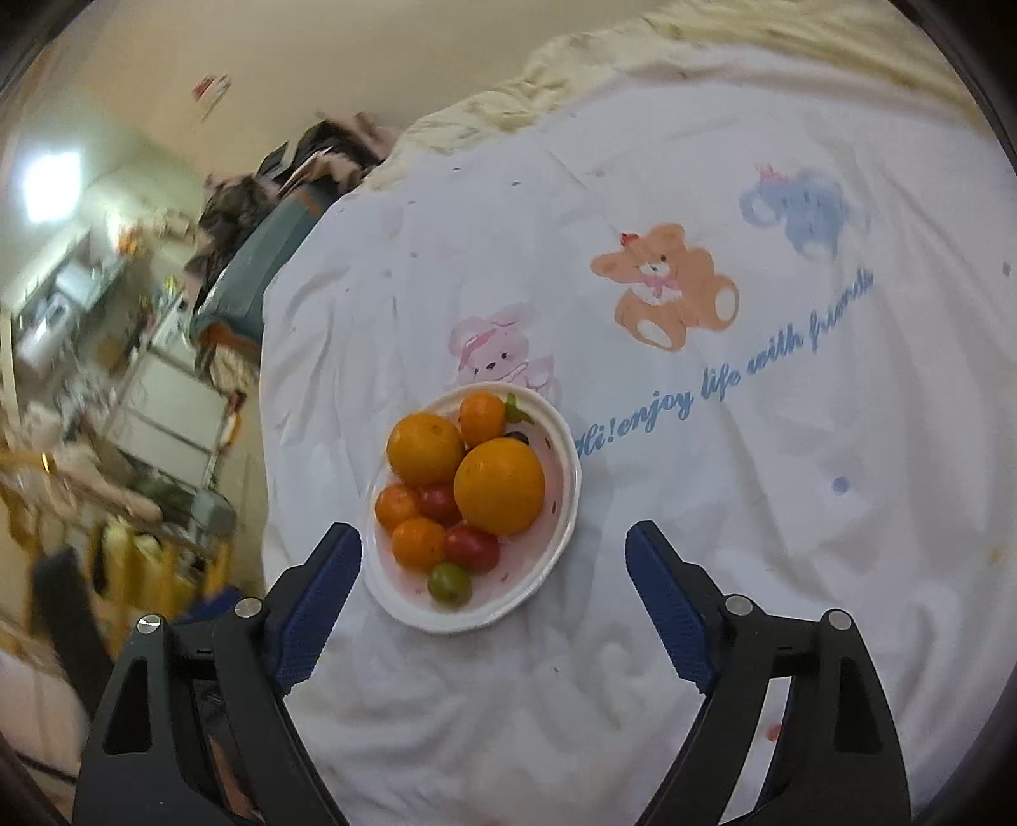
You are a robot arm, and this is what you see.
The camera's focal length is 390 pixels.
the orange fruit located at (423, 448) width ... 0.06 m.
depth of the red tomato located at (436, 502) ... 0.29 m.
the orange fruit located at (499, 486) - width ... 0.06 m.
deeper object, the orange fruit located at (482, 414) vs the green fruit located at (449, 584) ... The orange fruit.
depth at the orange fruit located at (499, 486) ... 0.24 m.
